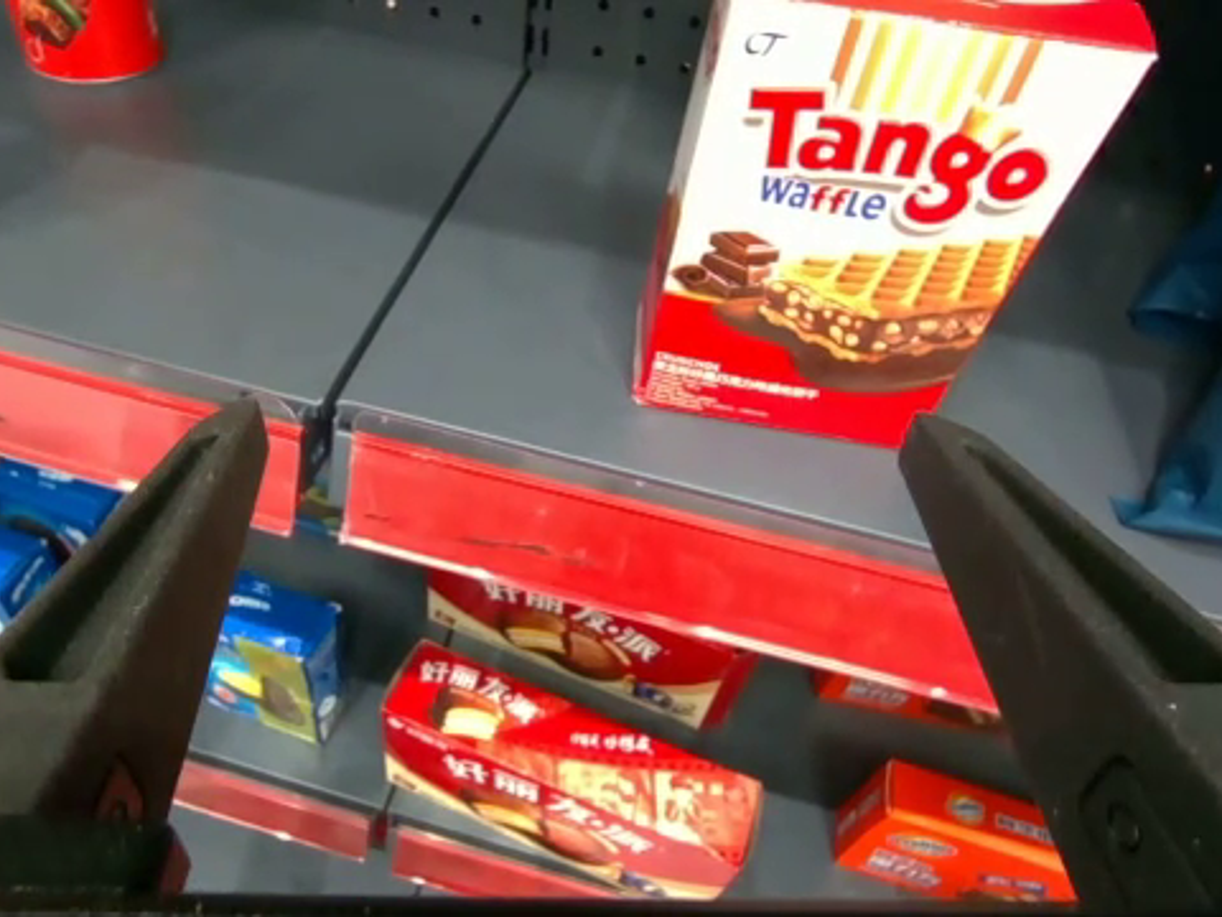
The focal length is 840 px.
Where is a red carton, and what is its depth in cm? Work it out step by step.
Location: (678, 673)
Opposite edges: (427, 606), (736, 693)
Size in pixels = sqrt((736 - 427)**2 + (693 - 606)**2) = 321 px
True size ~ 25.2 cm
Distance = focal length * true size / size in pixels = 840 * 25.2 / 321 = 65.9 cm
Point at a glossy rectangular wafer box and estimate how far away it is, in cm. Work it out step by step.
Location: (599, 793)
Opposite edges: (385, 707), (744, 859)
Size in pixels = sqrt((744 - 385)**2 + (859 - 707)**2) = 390 px
True size ~ 23.7 cm
Distance = focal length * true size / size in pixels = 840 * 23.7 / 390 = 51.0 cm
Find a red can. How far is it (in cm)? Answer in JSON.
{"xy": [90, 39], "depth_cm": 42.1}
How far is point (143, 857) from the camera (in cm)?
6.4
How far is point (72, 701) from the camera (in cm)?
7.2
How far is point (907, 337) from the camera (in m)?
0.262
